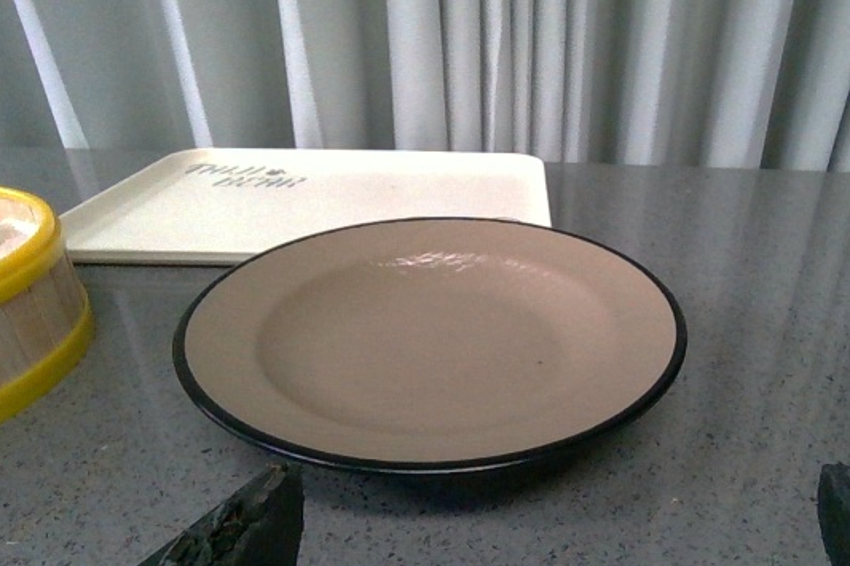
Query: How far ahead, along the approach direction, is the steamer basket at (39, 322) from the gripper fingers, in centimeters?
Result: 19cm
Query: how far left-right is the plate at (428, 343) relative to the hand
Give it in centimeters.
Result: Left: 4cm
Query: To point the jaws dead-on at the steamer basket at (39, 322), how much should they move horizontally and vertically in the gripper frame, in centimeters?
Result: Left: 23cm, down: 8cm
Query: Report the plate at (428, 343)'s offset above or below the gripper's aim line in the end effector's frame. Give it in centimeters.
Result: Down: 9cm
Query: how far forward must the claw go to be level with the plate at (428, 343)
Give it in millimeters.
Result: 203mm
